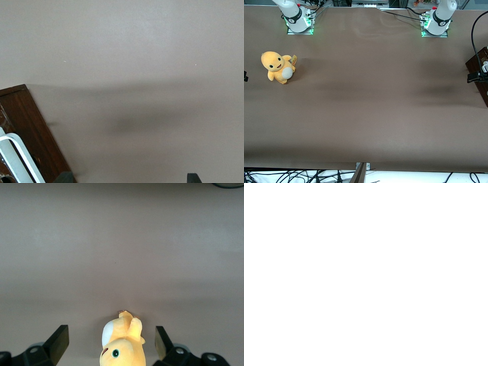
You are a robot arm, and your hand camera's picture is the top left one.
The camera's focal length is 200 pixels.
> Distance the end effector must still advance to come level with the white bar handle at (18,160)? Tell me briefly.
21.3 cm ahead.
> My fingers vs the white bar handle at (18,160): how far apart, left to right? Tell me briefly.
Looks like 23.6 cm left.
